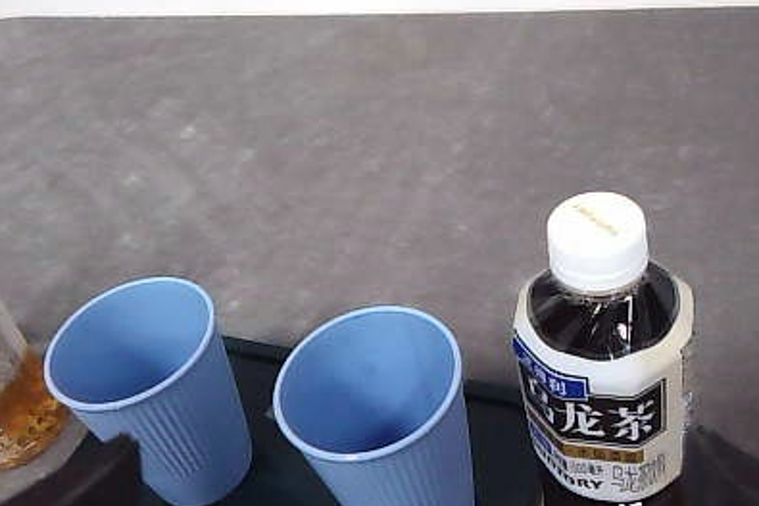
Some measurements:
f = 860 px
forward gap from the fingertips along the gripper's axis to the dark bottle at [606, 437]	0.14 m
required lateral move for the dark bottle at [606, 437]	right
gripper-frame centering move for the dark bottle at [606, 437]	0.06 m to the right, 0.09 m down
